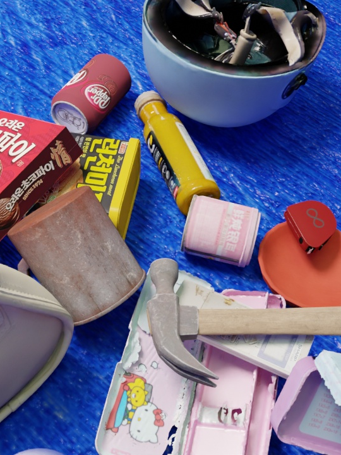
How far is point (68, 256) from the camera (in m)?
0.508
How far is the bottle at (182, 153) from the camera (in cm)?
71.9
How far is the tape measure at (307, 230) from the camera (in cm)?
64.8
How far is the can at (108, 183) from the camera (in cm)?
64.6
